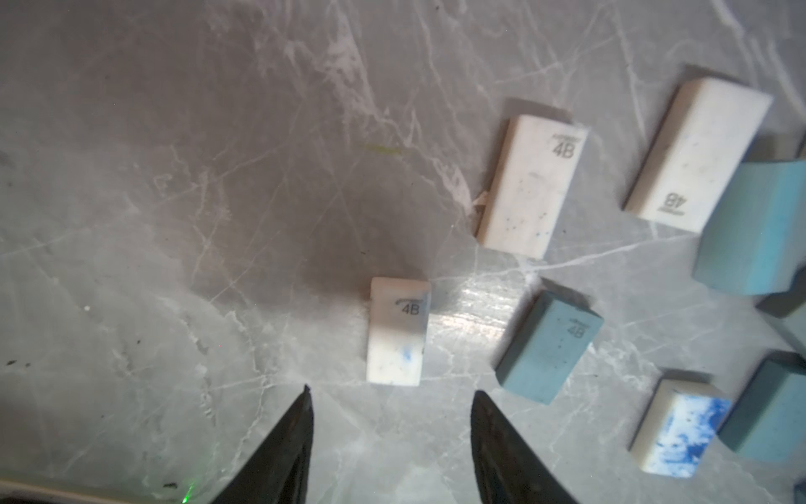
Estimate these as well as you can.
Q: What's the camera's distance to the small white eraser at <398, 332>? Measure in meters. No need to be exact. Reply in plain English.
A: The z-distance from the camera to the small white eraser at <398, 332> is 0.12 meters.
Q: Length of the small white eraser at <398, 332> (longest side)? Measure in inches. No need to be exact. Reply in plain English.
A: At full length, the small white eraser at <398, 332> measures close to 2 inches.
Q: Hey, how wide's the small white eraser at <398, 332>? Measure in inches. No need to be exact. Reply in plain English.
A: The span of the small white eraser at <398, 332> from edge to edge is 1 inch.
